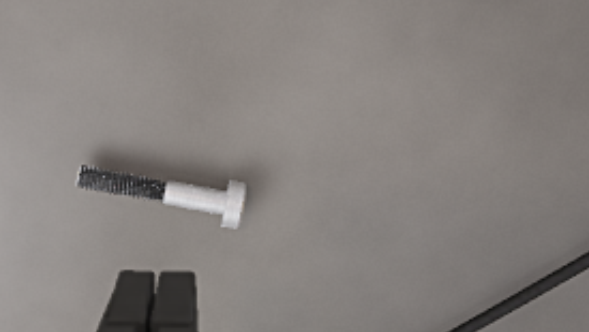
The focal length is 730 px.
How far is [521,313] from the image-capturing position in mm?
262

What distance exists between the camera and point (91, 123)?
0.231 meters

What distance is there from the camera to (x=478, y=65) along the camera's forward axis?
0.234 meters

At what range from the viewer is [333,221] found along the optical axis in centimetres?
24.7

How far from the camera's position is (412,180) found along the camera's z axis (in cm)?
24.4

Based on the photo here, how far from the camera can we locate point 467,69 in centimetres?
23.4

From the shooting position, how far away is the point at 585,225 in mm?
253

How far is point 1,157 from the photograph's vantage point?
9.17 inches

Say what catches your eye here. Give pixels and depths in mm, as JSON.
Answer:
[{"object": "bolt", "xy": [170, 191], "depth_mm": 228}]
